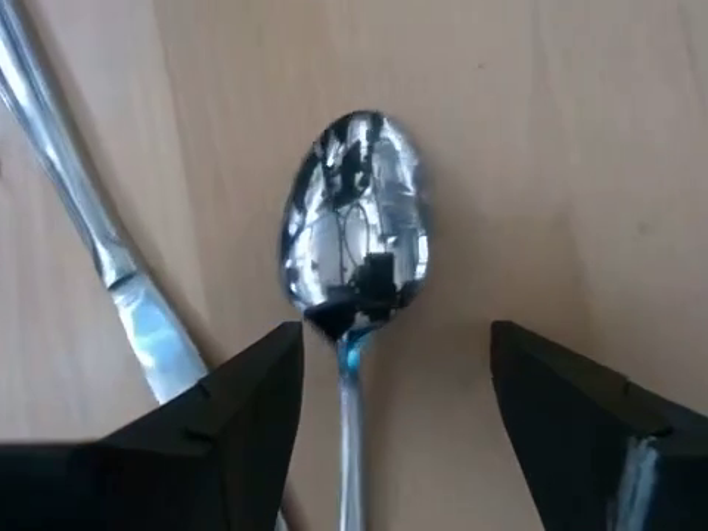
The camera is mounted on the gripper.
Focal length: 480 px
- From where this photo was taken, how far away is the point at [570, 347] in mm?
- 106 mm
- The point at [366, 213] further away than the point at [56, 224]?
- No
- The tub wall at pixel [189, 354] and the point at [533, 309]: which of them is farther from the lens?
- No tub wall in view, so I can't say.
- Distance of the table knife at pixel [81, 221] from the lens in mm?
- 142 mm
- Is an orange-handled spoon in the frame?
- No
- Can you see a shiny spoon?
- Yes
